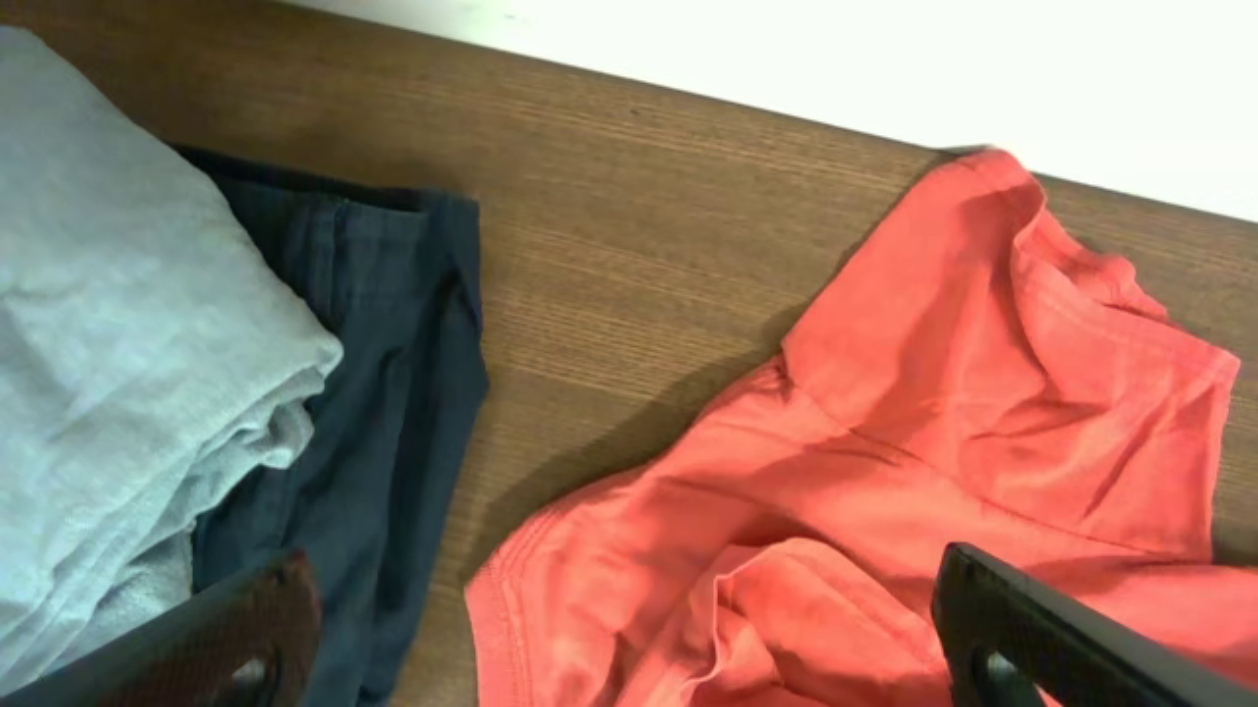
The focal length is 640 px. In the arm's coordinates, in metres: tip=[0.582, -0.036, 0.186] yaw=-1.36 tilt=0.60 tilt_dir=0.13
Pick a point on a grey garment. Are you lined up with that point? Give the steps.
Grey garment: at (118, 374)
Going straight down, the gripper lands at: (606, 496)
Error right in the picture ≈ -0.150 m
Error up in the picture ≈ 0.040 m
Picture right, in the arm's axes = (cos(yaw), sin(yaw)) = (cos(-1.36), sin(-1.36)) = (0.209, -0.978)
Picture up, in the arm's axes = (-sin(yaw), cos(yaw)) = (0.978, 0.209)
Move = error right * picture right + error up * picture up = -0.150 * (0.209, -0.978) + 0.040 * (0.978, 0.209) = (0.008, 0.155) m
Goal = tip + move = (0.582, -0.036) + (0.008, 0.155) = (0.590, 0.119) m
Length of the move = sqrt(0.008^2 + 0.155^2) = 0.155 m
Lined up (within 0.02 m)? 0.155 >= 0.02, so no
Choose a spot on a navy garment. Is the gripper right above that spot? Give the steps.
Navy garment: at (384, 393)
Going straight down, the gripper lands at: (606, 496)
Error right in the picture ≈ -0.089 m
Error up in the picture ≈ 0.040 m
Picture right, in the arm's axes = (cos(yaw), sin(yaw)) = (cos(-1.36), sin(-1.36)) = (0.209, -0.978)
Picture up, in the arm's axes = (-sin(yaw), cos(yaw)) = (0.978, 0.209)
Move = error right * picture right + error up * picture up = -0.089 * (0.209, -0.978) + 0.040 * (0.978, 0.209) = (0.021, 0.095) m
Goal = tip + move = (0.582, -0.036) + (0.021, 0.095) = (0.603, 0.059) m
Length of the move = sqrt(0.021^2 + 0.095^2) = 0.097 m
Lined up (within 0.02 m)? 0.097 >= 0.02, so no
